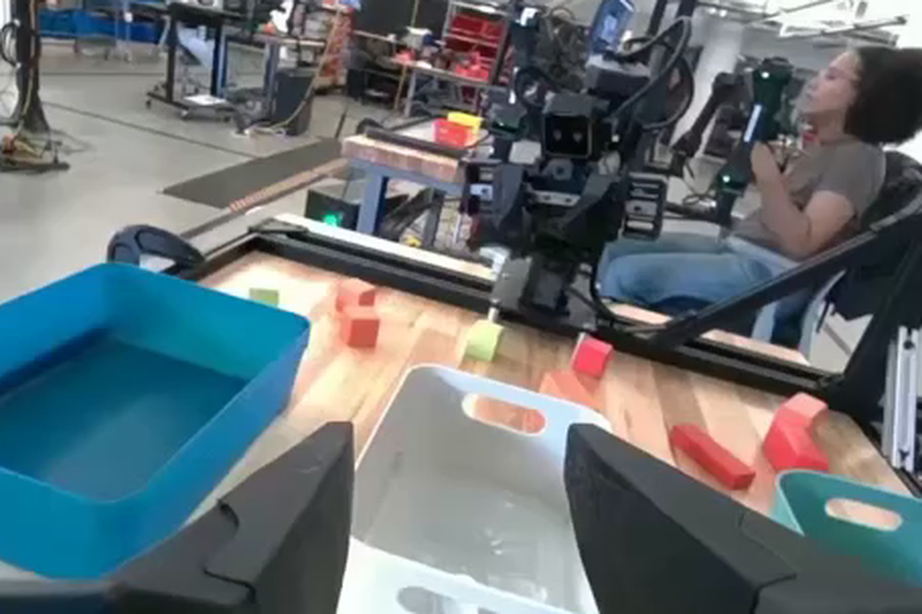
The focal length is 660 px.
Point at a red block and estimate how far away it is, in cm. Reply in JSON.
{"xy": [687, 438], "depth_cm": 57.7}
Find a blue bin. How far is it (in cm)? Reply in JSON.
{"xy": [35, 434], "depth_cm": 41.9}
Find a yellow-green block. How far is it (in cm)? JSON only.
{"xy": [485, 333], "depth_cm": 69.3}
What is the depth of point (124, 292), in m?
0.535
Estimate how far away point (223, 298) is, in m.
0.519
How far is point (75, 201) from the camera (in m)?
3.258
